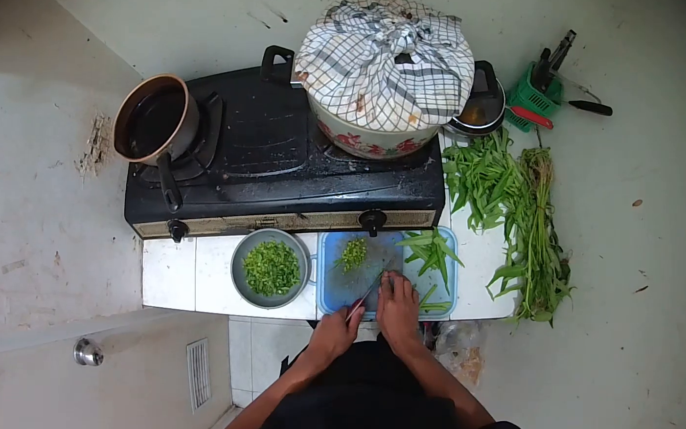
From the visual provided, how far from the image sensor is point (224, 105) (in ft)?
1.927

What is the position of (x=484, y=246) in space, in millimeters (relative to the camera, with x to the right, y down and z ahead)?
(333, 68, 650)

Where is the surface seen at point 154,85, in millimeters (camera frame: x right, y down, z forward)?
(-397, -296, 515)

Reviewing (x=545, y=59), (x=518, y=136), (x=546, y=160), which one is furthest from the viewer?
(x=518, y=136)

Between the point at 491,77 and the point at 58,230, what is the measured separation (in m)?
0.813

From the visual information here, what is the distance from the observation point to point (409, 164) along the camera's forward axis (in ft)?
1.868

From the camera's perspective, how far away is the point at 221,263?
0.658m

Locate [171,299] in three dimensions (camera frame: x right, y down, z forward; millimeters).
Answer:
(-426, 204, 641)

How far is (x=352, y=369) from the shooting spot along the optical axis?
18.47 inches

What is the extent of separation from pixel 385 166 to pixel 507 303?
0.436m

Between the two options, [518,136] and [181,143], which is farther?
[518,136]

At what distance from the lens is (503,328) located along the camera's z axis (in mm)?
841

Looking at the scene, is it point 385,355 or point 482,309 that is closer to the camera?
point 385,355

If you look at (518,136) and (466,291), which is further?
(518,136)

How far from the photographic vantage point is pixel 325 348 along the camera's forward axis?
0.487 m

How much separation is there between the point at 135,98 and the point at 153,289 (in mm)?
476

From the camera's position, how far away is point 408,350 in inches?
19.66

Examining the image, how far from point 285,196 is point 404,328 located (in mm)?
334

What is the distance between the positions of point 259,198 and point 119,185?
0.377 metres

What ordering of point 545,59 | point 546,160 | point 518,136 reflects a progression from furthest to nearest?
point 518,136 → point 546,160 → point 545,59

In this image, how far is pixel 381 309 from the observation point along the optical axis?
568 millimetres

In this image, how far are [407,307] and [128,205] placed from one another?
65.2 cm

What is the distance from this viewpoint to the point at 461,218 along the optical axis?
663mm
